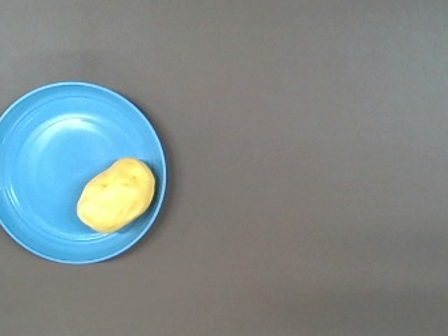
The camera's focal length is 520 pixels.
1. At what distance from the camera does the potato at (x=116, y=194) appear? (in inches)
21.3 in
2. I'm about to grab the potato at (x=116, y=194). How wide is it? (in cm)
6.1 cm
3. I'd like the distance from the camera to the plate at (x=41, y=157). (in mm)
583 mm
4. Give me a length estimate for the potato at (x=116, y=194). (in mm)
89 mm
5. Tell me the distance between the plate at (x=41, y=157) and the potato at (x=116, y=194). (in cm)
10.8 cm
